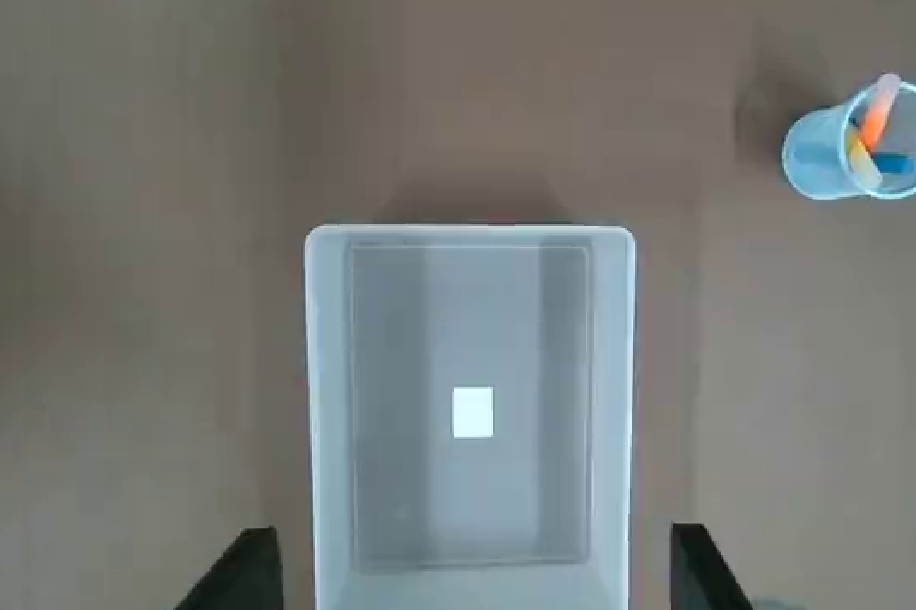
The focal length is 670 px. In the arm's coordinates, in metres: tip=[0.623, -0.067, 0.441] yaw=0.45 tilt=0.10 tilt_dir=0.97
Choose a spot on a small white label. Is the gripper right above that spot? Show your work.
Small white label: at (471, 401)
Where the gripper would land: (467, 327)
Error right in the image ≈ 0.003 m
Error up in the image ≈ -0.067 m
Image right, in the arm's axes = (cos(yaw), sin(yaw)) = (cos(0.45), sin(0.45)) = (0.900, 0.435)
Image up, in the arm's axes = (-sin(yaw), cos(yaw)) = (-0.435, 0.900)
Move = error right * image right + error up * image up = 0.003 * (0.900, 0.435) + (-0.067) * (-0.435, 0.900) = (0.032, -0.059) m
Goal = tip + move = (0.623, -0.067) + (0.032, -0.059) = (0.655, -0.126) m
Distance to move = sqrt(0.032^2 + (-0.059)^2) = 0.067 m
Lined up (within 0.02 m)? 0.067 >= 0.02, so no
